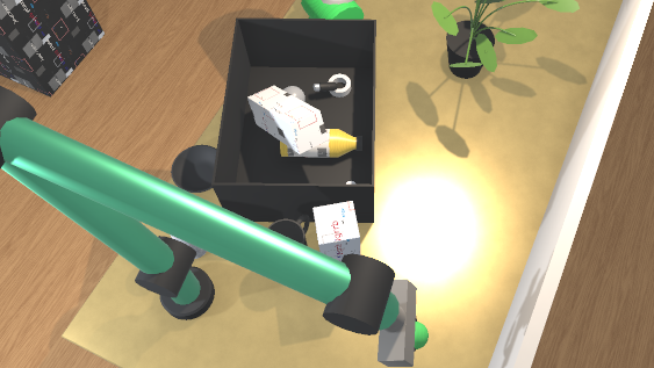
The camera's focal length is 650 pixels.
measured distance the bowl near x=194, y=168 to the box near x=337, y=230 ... 1.4 feet
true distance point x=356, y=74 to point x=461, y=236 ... 1.5 feet
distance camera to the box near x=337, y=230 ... 3.7 feet
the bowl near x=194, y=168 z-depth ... 4.7 feet
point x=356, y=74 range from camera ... 5.0 feet
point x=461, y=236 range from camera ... 4.3 feet
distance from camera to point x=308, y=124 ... 4.1 feet
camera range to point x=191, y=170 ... 4.7 feet
